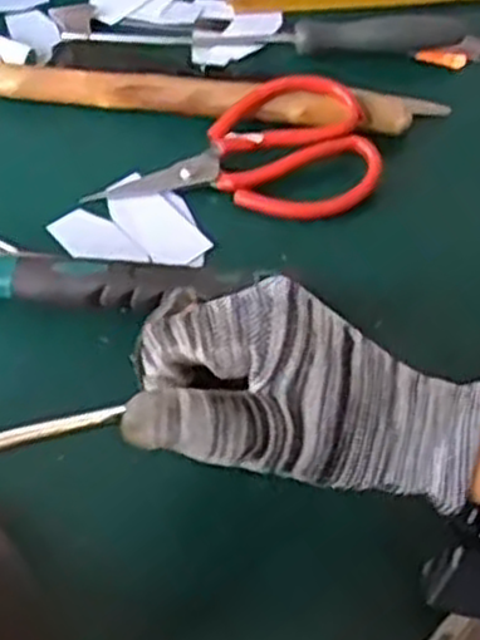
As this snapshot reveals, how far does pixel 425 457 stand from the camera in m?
0.356

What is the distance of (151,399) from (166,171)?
0.766 feet

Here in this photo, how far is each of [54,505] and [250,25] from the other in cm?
34.0

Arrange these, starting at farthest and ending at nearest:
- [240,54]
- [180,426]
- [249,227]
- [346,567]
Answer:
1. [240,54]
2. [249,227]
3. [346,567]
4. [180,426]

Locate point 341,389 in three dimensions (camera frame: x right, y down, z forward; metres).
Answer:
(0.036, 0.025, 0.345)

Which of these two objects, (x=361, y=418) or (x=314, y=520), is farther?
(x=314, y=520)

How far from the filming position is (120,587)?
1.379ft

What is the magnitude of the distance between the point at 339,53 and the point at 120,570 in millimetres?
338

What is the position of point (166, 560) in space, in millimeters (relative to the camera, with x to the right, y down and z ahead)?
(-32, 103, 423)

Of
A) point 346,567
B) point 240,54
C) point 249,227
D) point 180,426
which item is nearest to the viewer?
point 180,426

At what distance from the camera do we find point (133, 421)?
0.321 metres

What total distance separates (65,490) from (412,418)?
0.157 meters

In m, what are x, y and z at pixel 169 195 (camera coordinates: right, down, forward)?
(-0.039, -0.069, 0.519)

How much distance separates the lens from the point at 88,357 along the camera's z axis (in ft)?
1.537

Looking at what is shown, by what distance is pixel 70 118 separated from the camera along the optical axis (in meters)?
0.554

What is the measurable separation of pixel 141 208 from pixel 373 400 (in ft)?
0.694

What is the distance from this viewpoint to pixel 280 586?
418 millimetres

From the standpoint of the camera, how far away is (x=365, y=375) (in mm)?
354

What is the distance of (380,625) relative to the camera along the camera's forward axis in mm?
406

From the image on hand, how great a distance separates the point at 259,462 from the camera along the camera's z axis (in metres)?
0.345

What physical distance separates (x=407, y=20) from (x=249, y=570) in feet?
1.167

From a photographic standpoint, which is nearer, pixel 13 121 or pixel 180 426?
pixel 180 426

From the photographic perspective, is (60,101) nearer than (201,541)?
No
